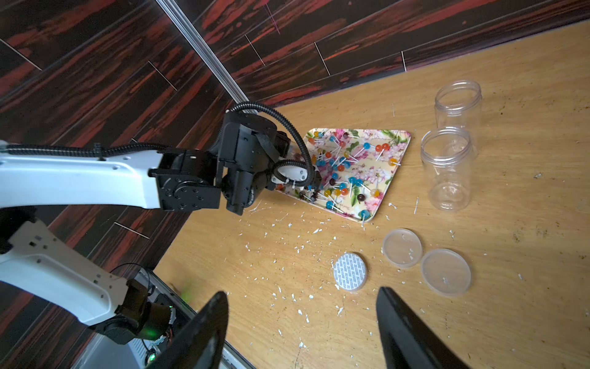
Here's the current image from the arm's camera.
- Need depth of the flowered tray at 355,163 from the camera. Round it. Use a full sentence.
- The estimated depth of the flowered tray from the camera is 46 centimetres.
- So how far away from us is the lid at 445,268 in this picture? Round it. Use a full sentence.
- Looking through the camera, the lid at 445,268 is about 27 centimetres away.
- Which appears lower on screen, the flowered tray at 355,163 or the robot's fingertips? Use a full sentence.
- The robot's fingertips are lower in the frame.
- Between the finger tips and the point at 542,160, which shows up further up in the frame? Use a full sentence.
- In the frame, the point at 542,160 appears further up.
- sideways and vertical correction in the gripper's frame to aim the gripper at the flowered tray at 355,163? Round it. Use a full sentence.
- In the end effector's frame, pointing the fingers straight at the flowered tray at 355,163 calls for a shift of 12 centimetres to the right and 8 centimetres down.
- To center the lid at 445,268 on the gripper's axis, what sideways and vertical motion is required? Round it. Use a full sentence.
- To line the gripper up with the lid at 445,268 in its own frame, it should move 19 centimetres to the right and 13 centimetres down.
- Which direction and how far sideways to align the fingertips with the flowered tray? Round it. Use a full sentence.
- I need to move sideways to line up with the flowered tray, and the move is 12 centimetres to the right.
